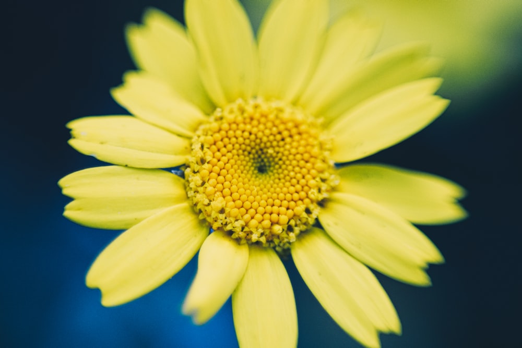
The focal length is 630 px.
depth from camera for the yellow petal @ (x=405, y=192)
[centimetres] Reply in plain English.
From the viewpoint of this photo, the yellow petal @ (x=405, y=192) is 6.2 centimetres away.
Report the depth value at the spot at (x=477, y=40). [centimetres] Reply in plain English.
The camera sees the spot at (x=477, y=40) at a depth of 7.3 centimetres.
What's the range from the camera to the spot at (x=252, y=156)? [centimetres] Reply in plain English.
The camera is separated from the spot at (x=252, y=156) by 6.8 centimetres.
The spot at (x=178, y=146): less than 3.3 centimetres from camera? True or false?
false
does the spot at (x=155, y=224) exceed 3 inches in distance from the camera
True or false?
false
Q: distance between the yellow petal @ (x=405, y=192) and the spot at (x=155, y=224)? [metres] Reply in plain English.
The yellow petal @ (x=405, y=192) and the spot at (x=155, y=224) are 0.024 metres apart.
